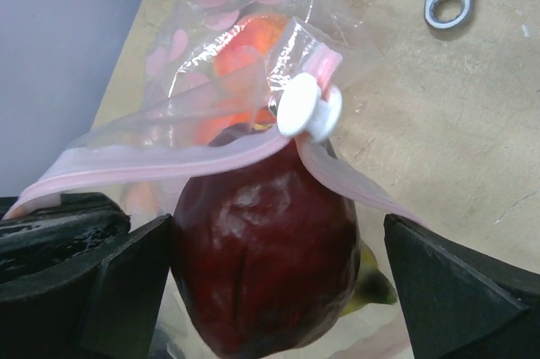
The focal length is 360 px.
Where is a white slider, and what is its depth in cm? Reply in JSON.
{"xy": [307, 114], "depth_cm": 8.7}
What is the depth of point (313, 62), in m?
0.095
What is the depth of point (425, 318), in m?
0.110
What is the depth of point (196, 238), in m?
0.116
